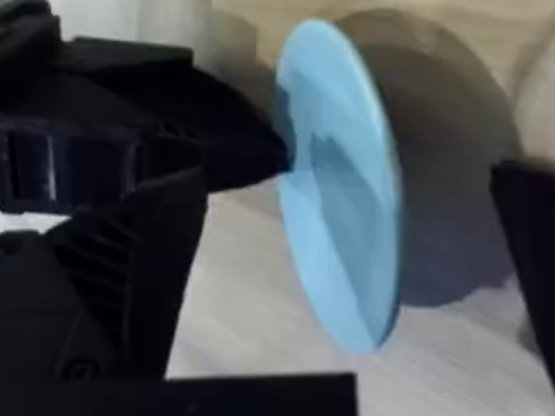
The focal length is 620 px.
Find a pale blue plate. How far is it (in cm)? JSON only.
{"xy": [340, 188], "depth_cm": 20.4}
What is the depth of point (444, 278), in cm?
22.7
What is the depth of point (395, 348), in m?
0.250
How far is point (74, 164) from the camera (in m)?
0.210
